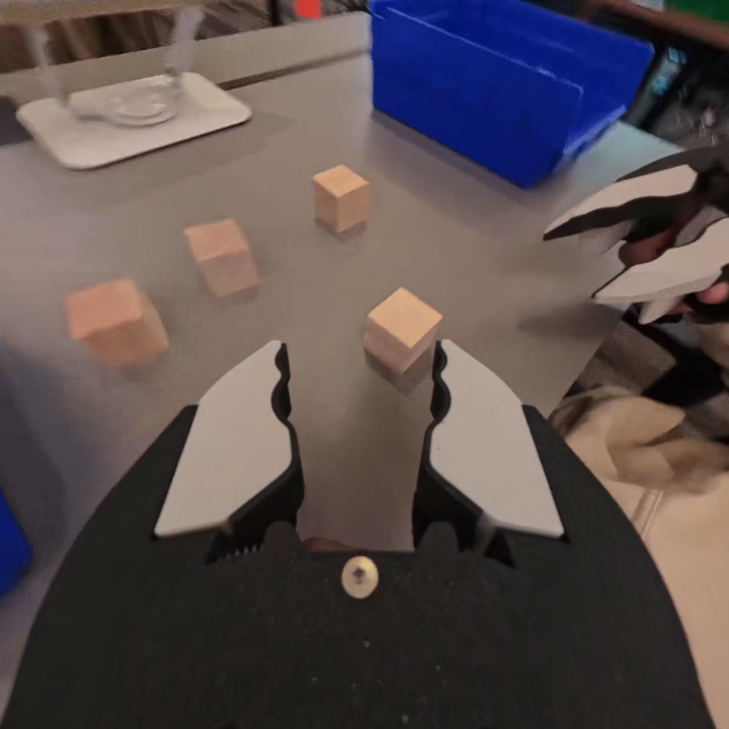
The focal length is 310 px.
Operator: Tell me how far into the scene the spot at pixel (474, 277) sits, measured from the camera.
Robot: Approximately 29.4 cm
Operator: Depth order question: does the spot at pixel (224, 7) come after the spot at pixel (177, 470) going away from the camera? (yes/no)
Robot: Yes
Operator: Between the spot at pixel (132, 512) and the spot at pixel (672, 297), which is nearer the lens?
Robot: The spot at pixel (132, 512)
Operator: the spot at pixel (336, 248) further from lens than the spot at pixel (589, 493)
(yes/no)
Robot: Yes
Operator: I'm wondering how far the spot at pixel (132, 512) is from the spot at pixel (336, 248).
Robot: Approximately 27.6 cm
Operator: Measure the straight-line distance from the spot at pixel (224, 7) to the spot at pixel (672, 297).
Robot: Approximately 427.2 cm
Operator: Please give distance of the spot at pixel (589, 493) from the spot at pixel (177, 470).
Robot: Approximately 9.2 cm
